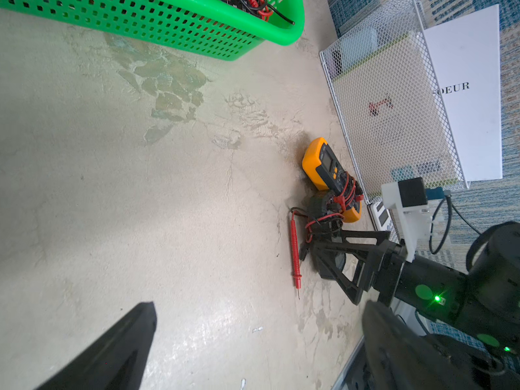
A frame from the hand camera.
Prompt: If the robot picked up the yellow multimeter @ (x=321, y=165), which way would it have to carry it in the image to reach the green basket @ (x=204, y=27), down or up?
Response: up

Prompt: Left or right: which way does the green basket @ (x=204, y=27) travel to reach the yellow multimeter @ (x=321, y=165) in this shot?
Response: right

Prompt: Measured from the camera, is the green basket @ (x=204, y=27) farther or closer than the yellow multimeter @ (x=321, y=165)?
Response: closer

